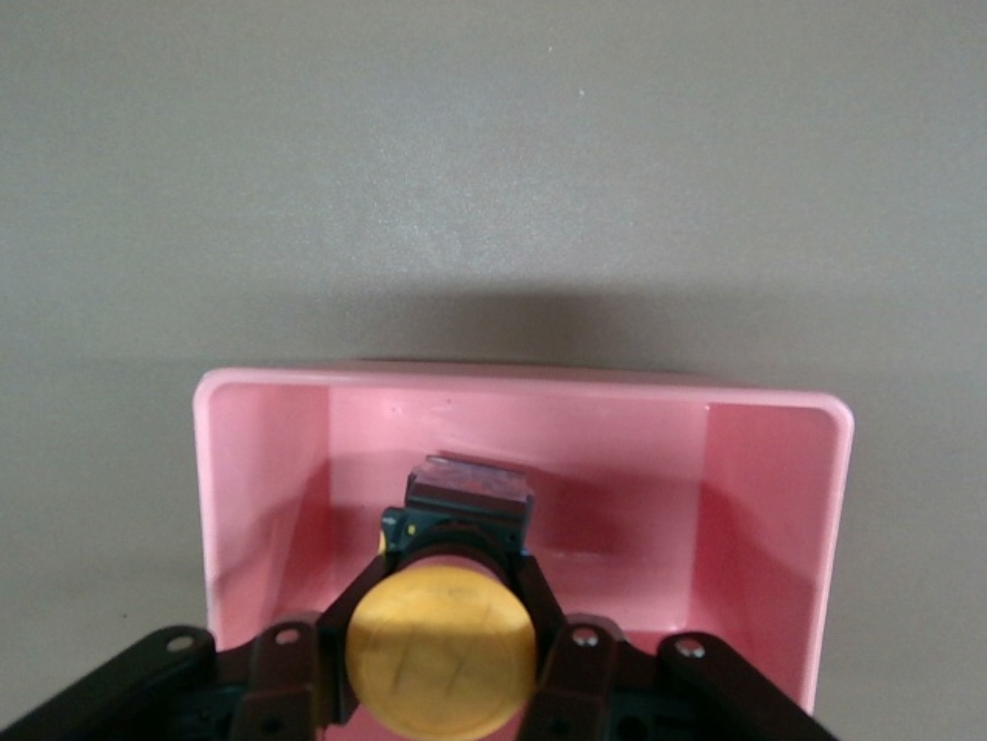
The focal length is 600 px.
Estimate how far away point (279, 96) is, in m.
0.188
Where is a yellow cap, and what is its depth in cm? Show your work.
Position in the image: (440, 636)
Edge pixels: (346, 653), (535, 653)
Apparent size = 535 - 346 = 189 px
Physical size ≈ 3.9 cm
Depth = focal length * physical size / apparent size = 600 * 3.9 / 189 = 12.4 cm
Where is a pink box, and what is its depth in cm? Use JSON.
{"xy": [690, 493], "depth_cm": 20.3}
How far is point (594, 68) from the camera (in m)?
0.184
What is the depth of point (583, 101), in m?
0.186
